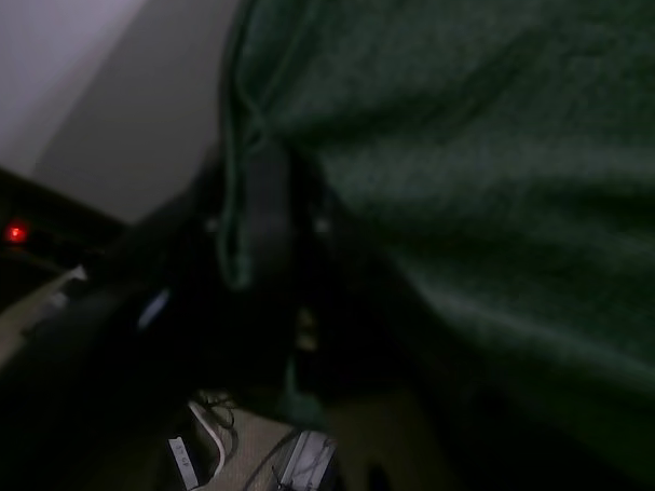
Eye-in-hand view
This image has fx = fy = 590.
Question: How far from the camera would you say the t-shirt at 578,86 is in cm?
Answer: about 16.9 centimetres

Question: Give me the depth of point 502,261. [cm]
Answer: about 16.2 centimetres

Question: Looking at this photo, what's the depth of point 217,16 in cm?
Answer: about 16.2 centimetres

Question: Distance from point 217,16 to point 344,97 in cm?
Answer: about 4.8 centimetres

